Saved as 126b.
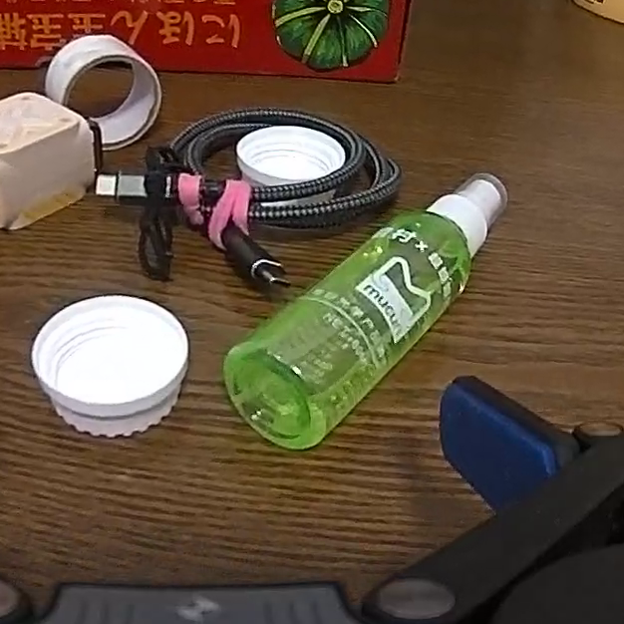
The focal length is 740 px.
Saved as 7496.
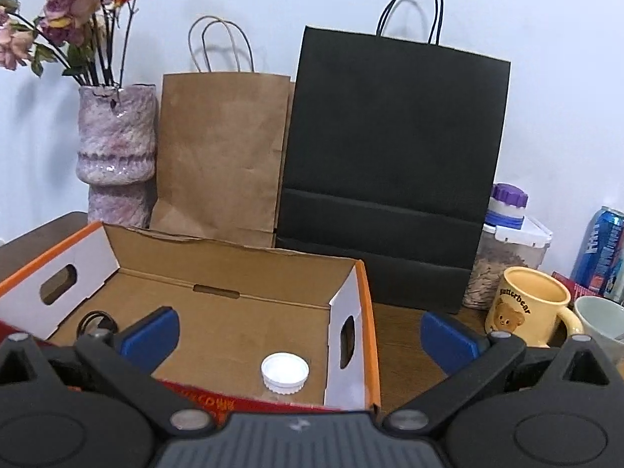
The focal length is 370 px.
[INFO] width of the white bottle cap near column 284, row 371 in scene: 0.041 m
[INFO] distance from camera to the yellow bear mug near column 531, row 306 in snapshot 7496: 0.344 m
